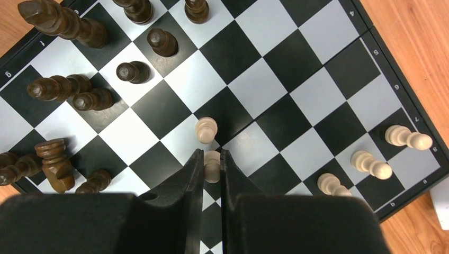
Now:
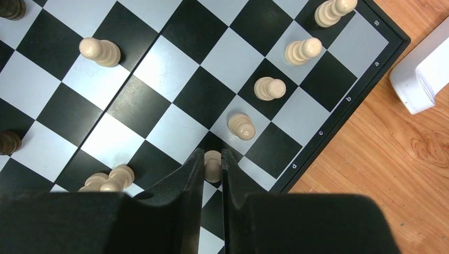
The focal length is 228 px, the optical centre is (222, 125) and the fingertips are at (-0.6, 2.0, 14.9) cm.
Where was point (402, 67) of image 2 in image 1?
[445, 191]
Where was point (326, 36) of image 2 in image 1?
[389, 151]
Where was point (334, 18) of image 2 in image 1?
[403, 143]
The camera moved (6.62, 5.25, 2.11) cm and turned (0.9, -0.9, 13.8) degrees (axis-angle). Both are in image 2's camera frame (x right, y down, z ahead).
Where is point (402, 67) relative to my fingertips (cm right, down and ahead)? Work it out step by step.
Same point in image 1: (445, 191)
Lens distortion: small
With the camera's turn undone = (445, 191) rotated by (-0.9, 0.9, -13.8) degrees = (463, 139)
Parallax in y = 139 - 67 = 72 px
Pixels from centre = 139 - 125 = 14 px
Depth = (focal length * move down - pixels from centre * move ahead) / parallax = (228 * 5.25 - 14 * 2.11) / 72 = (1197 - 29.54) / 72 = 1167.46 / 72 = 16.2 cm
Right of the camera = (x - centre x) * depth / focal length = (402 - 222) * 16.2 / 228 = 12.8 cm
Down from the camera = (y - centre y) * depth / focal length = (67 - 125) * 16.2 / 228 = -4.1 cm
Offset = (right, down, depth) - fingertips = (12.8, -4.1, 16.2) - (-0.6, 2.0, 14.9) = (13.4, -6.1, 1.3) cm
Between the fingers? no
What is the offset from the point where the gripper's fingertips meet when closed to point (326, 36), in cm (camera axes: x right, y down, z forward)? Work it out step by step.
Same point in image 1: (389, 151)
Lens distortion: small
With the camera's turn undone = (389, 151) rotated by (-0.9, 0.9, -13.8) degrees = (396, 113)
Parallax in y = 113 - 36 = 77 px
Pixels from centre = 113 - 125 = -12 px
Depth = (focal length * move down - pixels from centre * move ahead) / parallax = (228 * 5.25 - (-12) * 2.11) / 77 = (1197 - (-25.32)) / 77 = 1222.32 / 77 = 15.9 cm
Right of the camera = (x - centre x) * depth / focal length = (326 - 222) * 15.9 / 228 = 7.3 cm
Down from the camera = (y - centre y) * depth / focal length = (36 - 125) * 15.9 / 228 = -6.2 cm
Offset = (right, down, depth) - fingertips = (7.3, -6.2, 15.9) - (-0.6, 2.0, 14.9) = (7.9, -8.2, 1.0) cm
Between the fingers? no
